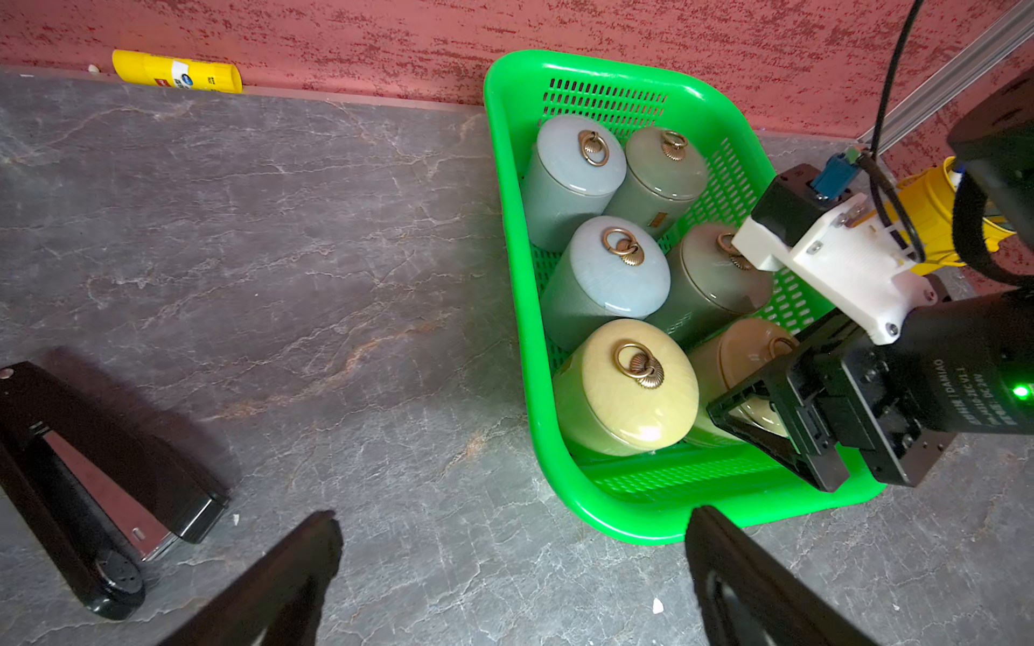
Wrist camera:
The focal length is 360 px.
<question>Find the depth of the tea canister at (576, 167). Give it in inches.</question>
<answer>11.3 in.</answer>
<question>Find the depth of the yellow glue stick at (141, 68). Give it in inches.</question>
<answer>13.6 in.</answer>
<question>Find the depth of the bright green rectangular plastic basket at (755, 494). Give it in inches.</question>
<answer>8.2 in.</answer>
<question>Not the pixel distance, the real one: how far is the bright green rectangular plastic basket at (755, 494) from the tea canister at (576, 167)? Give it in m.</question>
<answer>0.239 m.</answer>
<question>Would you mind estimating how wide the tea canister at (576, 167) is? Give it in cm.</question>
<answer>7.2 cm.</answer>
